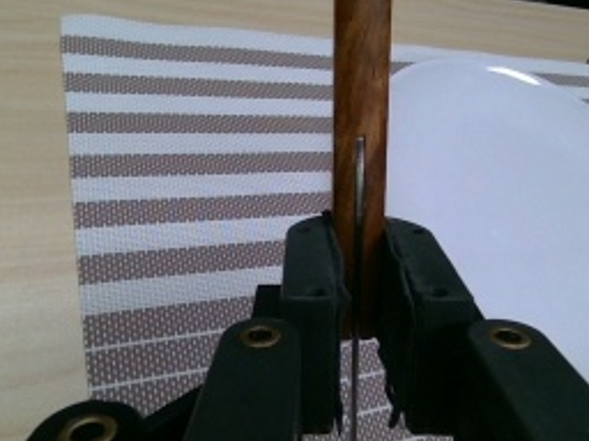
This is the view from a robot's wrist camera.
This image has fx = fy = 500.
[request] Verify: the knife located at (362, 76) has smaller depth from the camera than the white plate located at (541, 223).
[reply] yep
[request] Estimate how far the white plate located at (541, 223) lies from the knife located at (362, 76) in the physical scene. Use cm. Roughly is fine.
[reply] 19 cm
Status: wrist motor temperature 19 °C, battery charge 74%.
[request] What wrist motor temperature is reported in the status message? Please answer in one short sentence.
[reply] The reported wrist motor temperature is 19 °C.
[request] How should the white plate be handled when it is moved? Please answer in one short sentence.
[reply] It should be grasped gently by its rim and kept level, as it may be breakable.
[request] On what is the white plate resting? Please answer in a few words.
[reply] On a striped placemat
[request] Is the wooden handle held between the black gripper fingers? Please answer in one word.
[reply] Yes
